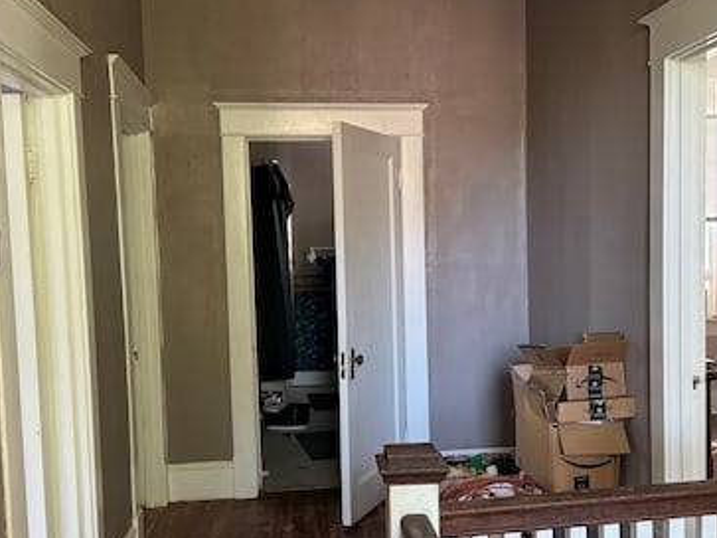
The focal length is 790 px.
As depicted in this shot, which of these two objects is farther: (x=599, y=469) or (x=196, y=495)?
(x=196, y=495)

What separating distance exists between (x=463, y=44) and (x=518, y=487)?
8.36 ft

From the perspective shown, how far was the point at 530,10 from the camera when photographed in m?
4.45

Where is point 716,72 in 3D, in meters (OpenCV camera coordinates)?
(2.67, -1.46, 5.81)

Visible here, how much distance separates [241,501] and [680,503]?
9.84ft

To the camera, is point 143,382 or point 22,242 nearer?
point 22,242

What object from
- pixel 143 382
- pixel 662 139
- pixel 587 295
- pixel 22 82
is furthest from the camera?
pixel 143 382

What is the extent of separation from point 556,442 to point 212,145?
2489 mm

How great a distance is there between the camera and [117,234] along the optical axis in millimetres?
3477

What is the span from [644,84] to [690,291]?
2.72 feet

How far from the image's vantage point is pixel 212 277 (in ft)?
14.5

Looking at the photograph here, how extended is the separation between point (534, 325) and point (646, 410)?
4.67 feet

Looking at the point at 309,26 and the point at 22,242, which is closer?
the point at 22,242

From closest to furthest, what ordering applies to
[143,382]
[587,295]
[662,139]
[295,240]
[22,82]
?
[22,82], [662,139], [587,295], [143,382], [295,240]

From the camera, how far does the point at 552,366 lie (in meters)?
3.25

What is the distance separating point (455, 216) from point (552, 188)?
644mm

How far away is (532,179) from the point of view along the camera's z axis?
4.48 meters

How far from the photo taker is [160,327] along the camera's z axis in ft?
14.4

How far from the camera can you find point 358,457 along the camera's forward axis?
3.96 meters

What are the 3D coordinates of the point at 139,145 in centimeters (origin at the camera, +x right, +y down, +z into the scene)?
(-114, -64, 422)

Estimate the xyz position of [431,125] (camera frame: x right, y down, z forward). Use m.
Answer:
(0.42, -0.82, 4.53)

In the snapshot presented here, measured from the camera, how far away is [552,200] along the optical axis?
13.5ft

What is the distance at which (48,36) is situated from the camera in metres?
2.53
